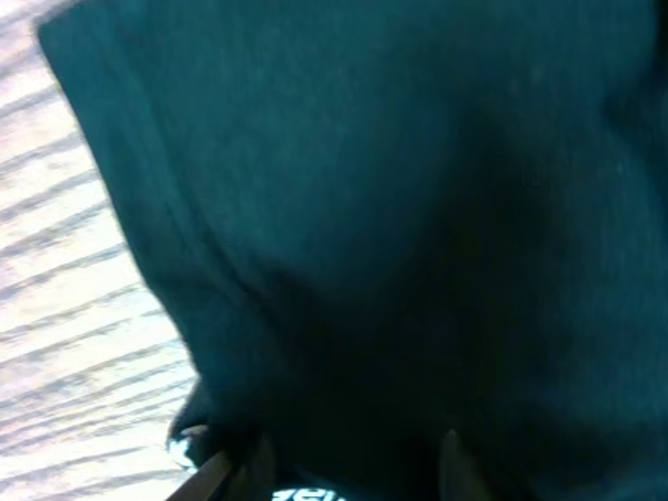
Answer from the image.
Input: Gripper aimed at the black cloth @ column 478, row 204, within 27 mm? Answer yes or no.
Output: No.
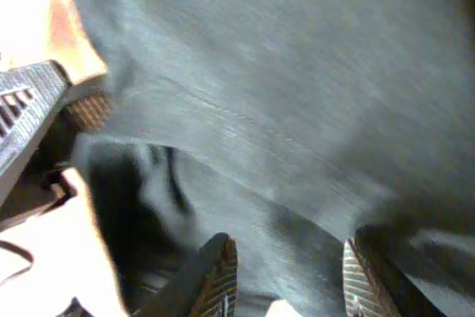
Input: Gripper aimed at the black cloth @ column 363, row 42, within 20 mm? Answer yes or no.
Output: No.
